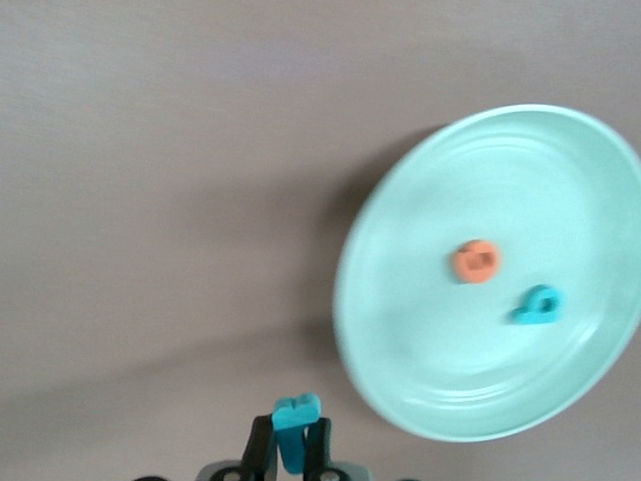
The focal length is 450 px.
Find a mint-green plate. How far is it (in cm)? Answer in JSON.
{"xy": [539, 181], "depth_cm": 25.8}
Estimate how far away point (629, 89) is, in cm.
25.9
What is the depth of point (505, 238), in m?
0.27
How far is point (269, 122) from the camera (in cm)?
22.5
